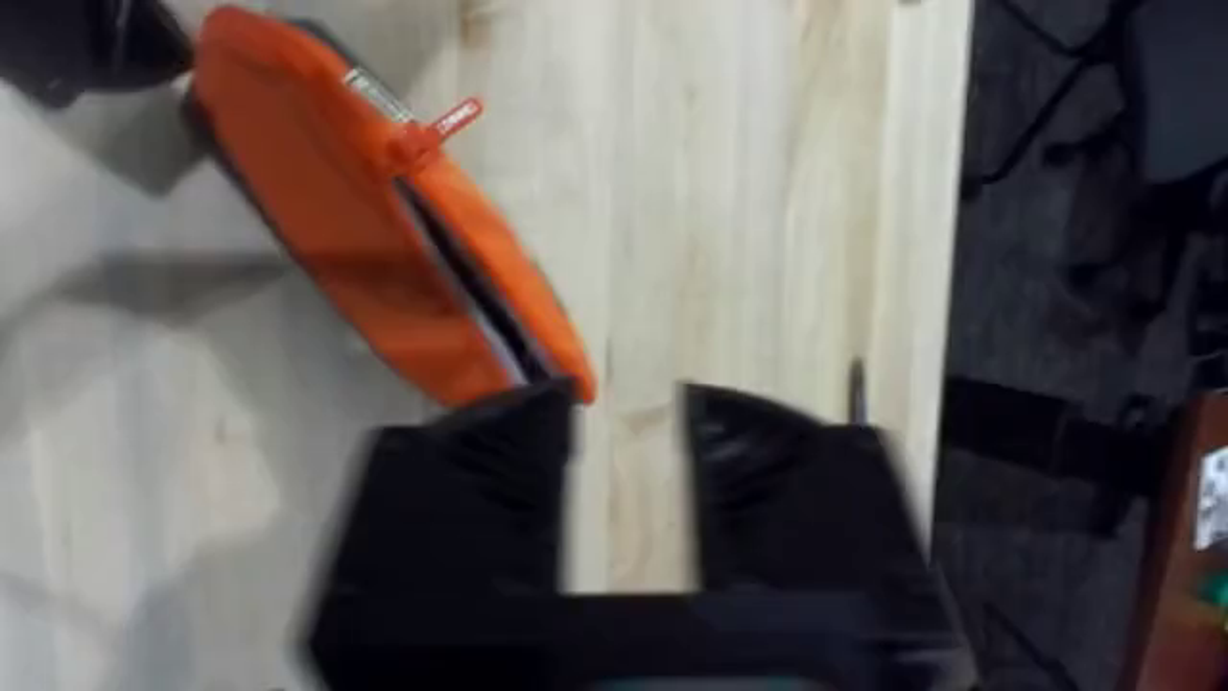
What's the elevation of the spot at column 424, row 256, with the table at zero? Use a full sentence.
The spot at column 424, row 256 is 0.094 meters above the table.
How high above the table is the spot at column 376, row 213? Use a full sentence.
Measured up from the table, the spot at column 376, row 213 is at 0.086 meters.
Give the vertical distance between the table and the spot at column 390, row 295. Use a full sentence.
The spot at column 390, row 295 is 0.063 meters above the table.
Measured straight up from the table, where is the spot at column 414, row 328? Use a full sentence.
Measured up from the table, the spot at column 414, row 328 is at 0.060 meters.
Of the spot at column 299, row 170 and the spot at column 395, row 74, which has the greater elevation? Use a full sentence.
Of the spot at column 299, row 170 and the spot at column 395, row 74, the spot at column 299, row 170 is higher.
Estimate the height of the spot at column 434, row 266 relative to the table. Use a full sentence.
The spot at column 434, row 266 is 0.094 meters above the table.
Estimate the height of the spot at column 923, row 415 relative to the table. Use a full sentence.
Measured up from the table, the spot at column 923, row 415 is at 0.000 meters.
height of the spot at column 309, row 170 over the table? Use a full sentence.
Relative to the table, the height of the spot at column 309, row 170 is 0.068 meters.
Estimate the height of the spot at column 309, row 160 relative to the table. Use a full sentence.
Measured up from the table, the spot at column 309, row 160 is at 0.070 meters.
